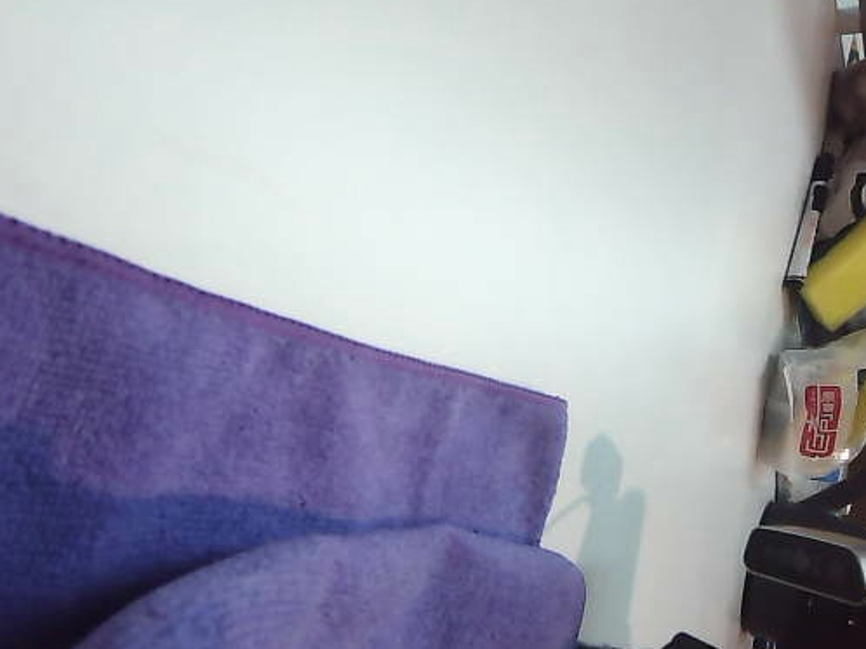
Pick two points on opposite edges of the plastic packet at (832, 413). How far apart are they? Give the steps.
Actual span ≈ 11.5 cm
Opposite edges: (832, 343), (832, 470)
Span in pixels = 470 - 343 = 127 px
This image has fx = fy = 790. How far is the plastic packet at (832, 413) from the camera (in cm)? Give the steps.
Depth = focal length * actual span / span in pixels = 790 * 11.5 / 127 = 71.5 cm
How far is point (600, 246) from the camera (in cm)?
37.1
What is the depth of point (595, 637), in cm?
46.0
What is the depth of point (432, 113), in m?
0.246
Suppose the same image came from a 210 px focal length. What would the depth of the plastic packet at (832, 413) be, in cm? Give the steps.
Depth = focal length * actual span / span in pixels = 210 * 11.5 / 127 = 19.0 cm
